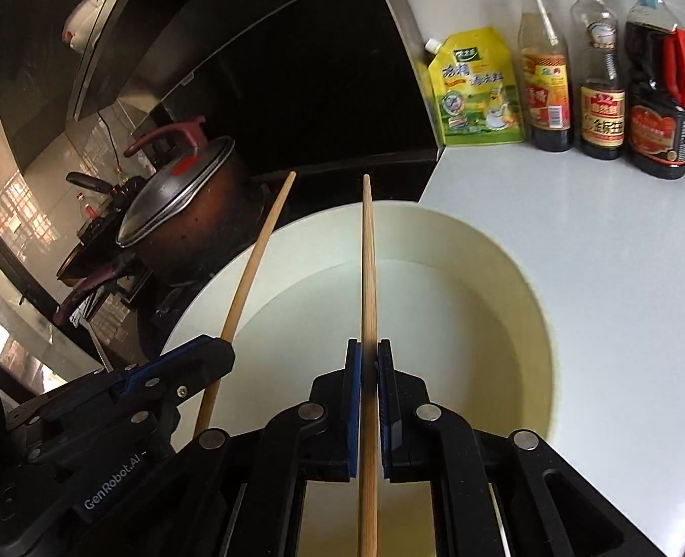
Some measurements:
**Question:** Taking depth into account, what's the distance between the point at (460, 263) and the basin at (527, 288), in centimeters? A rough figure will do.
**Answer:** 8 centimeters.

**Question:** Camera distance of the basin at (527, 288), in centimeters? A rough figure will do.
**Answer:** 14 centimeters.

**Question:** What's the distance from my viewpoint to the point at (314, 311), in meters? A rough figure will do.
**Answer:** 0.27 meters.

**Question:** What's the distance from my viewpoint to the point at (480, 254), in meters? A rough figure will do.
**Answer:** 0.19 meters.

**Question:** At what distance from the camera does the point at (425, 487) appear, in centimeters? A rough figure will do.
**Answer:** 15 centimeters.

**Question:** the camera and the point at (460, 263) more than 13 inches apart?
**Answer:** Nope.

